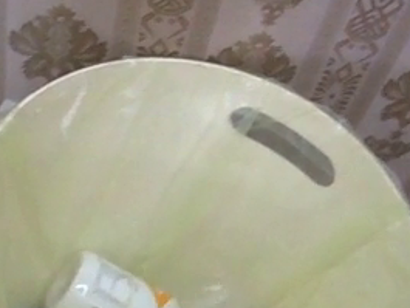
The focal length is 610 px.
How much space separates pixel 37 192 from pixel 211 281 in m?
0.209

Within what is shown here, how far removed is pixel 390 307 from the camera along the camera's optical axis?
1.175 ft

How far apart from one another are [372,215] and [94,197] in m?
0.203

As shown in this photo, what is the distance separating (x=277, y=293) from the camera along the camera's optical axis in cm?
50.0

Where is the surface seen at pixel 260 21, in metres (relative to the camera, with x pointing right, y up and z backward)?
(0.038, 0.092, -0.417)

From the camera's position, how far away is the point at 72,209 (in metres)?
0.460

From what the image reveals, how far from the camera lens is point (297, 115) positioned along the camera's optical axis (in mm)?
437

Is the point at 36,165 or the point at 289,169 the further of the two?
the point at 289,169

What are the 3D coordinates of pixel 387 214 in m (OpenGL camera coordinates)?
(0.114, -0.037, -0.395)

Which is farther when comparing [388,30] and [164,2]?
[388,30]

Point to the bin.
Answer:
(114, 152)

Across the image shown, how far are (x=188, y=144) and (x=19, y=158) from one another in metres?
0.145

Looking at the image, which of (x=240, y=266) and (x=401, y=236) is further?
(x=240, y=266)

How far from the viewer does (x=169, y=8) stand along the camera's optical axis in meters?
0.401

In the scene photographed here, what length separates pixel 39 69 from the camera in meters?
0.430

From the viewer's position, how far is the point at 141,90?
0.430 m

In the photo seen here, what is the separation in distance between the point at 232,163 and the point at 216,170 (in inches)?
0.62

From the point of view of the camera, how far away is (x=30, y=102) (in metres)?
0.365

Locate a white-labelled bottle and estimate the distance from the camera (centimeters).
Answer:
[114, 307], 50.1 centimeters
